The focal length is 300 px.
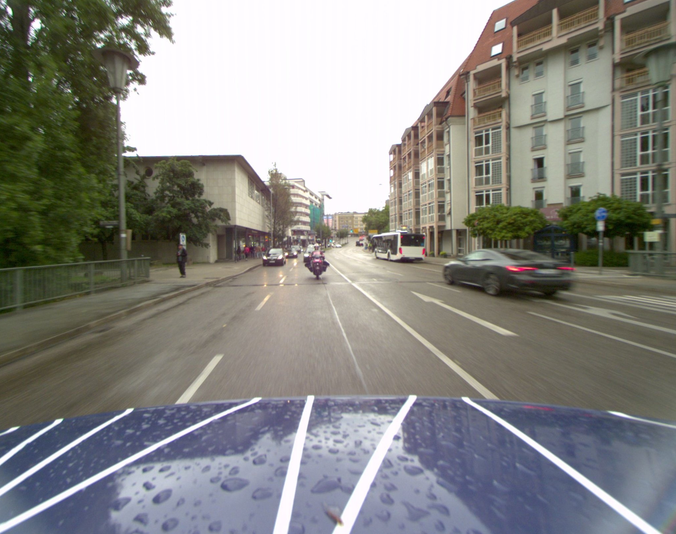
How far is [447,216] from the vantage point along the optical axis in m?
36.0

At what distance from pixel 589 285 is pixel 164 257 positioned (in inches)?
1125

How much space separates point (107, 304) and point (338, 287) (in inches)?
293

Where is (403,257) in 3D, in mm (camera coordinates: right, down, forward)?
(5719, -896, 27942)

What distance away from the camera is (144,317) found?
7.06 meters

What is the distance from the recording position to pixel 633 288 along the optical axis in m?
11.2

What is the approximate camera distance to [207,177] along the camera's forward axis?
25815 mm

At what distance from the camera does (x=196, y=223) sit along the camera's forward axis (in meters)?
26.1

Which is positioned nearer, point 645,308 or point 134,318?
point 134,318

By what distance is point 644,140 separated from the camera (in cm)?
2398

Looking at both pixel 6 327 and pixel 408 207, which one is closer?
pixel 6 327

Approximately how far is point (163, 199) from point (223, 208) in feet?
16.1

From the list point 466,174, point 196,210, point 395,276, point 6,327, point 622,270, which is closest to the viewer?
point 6,327

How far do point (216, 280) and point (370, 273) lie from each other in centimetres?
860

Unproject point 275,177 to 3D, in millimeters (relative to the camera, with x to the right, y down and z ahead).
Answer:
(-9331, -13013, 42062)

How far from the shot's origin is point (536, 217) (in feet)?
76.0

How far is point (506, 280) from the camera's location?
863 centimetres

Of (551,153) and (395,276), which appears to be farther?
(551,153)

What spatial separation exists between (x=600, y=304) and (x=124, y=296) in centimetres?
1391

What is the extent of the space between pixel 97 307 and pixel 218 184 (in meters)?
20.7

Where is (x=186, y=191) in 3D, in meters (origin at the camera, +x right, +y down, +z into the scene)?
(-12.49, -6.16, 23.11)

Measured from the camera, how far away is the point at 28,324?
19.3ft

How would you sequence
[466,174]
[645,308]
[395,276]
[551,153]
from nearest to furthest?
[645,308] → [395,276] → [551,153] → [466,174]
